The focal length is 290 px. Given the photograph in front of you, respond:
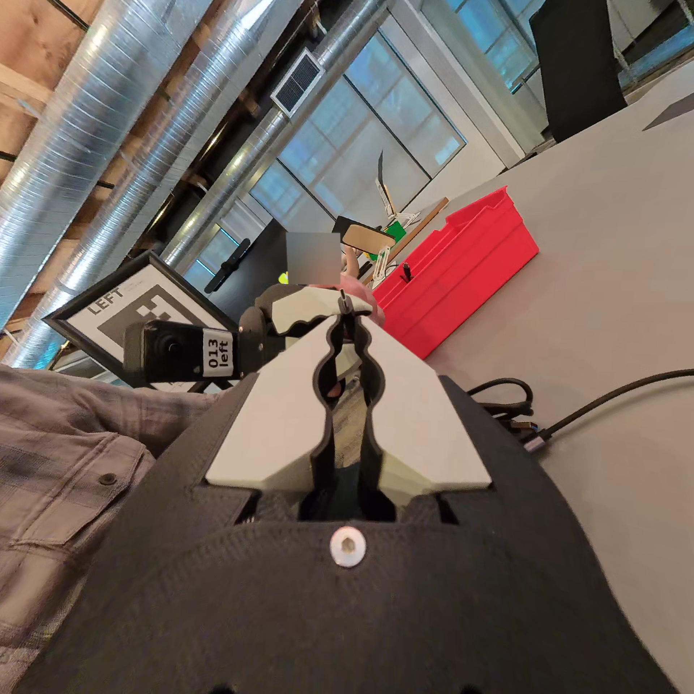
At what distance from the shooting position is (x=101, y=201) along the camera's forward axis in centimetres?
312.4

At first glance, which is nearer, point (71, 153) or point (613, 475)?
point (613, 475)

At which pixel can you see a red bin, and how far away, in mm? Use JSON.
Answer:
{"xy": [462, 270], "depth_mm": 401}

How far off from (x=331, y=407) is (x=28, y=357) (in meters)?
4.574

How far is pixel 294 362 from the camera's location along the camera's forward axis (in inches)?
3.91

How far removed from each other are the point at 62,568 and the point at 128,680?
26.7cm

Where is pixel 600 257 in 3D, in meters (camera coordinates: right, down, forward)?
(0.260, -0.091, 0.299)

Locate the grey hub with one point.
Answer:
(533, 443)

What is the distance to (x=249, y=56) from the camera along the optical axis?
2621mm

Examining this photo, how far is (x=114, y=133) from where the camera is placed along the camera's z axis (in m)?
2.254

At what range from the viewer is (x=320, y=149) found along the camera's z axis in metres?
4.603

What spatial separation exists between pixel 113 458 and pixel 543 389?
396 millimetres

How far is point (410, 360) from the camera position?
0.332 ft

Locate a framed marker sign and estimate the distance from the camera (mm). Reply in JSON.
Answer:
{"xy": [150, 300], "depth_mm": 656}

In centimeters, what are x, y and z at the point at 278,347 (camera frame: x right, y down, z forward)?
(-5.4, 0.0, 23.1)

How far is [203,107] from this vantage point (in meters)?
2.669

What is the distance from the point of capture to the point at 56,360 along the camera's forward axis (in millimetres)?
4010

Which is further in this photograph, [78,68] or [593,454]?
[78,68]

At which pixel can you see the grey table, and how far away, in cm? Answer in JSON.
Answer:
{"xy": [600, 300], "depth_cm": 25.7}

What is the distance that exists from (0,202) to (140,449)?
128.04 inches

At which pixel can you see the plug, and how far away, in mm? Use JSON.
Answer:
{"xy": [343, 298], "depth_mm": 153}
